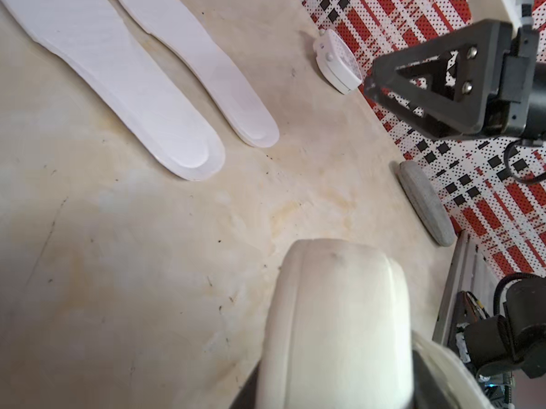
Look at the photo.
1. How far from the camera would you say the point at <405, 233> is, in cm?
Close to 45.7 cm.
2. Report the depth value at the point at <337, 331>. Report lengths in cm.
Roughly 7.3 cm.
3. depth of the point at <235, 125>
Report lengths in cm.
It's about 33.1 cm away.
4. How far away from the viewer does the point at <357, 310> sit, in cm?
Roughly 7.6 cm from the viewpoint.
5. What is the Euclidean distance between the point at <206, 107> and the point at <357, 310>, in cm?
About 29.6 cm.
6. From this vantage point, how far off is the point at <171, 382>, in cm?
About 20.6 cm.
